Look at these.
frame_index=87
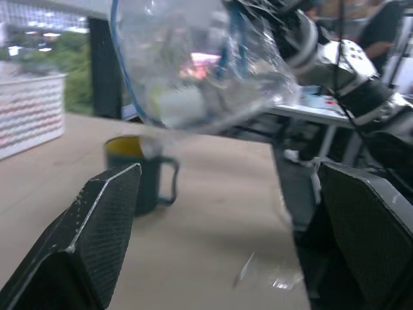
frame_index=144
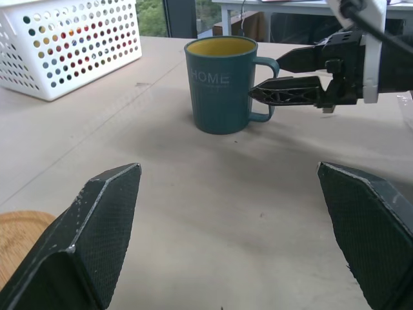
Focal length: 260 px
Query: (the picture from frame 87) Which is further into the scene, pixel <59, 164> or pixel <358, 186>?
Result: pixel <59, 164>
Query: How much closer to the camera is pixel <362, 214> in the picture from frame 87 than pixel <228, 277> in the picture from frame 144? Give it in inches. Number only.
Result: 3.7
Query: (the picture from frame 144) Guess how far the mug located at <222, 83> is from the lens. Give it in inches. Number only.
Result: 10.4
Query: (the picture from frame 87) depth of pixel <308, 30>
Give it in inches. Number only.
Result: 11.3
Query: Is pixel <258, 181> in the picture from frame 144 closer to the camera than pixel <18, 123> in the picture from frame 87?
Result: Yes.
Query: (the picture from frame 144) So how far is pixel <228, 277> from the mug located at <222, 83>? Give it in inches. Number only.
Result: 7.2
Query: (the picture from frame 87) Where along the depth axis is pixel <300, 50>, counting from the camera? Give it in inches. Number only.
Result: 11.5
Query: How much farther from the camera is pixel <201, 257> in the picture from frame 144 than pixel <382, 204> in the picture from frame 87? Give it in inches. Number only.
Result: 4.4
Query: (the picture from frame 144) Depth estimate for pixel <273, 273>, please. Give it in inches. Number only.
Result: 6.5
